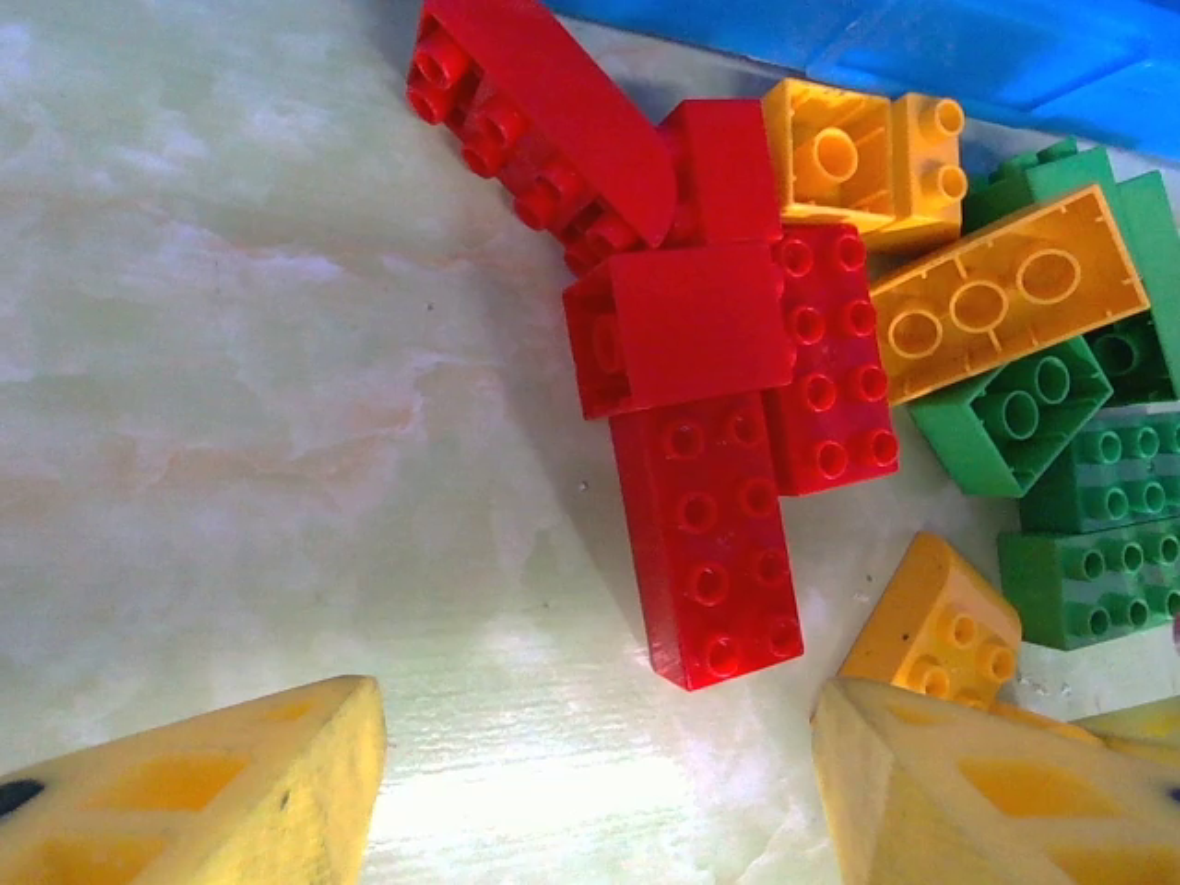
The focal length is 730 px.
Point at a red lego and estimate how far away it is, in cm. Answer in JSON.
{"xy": [694, 460], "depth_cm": 16.1}
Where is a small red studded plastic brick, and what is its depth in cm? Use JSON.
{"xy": [830, 423], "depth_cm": 17.4}
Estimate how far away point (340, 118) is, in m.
0.158
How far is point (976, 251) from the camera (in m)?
0.180
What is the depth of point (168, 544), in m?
0.143
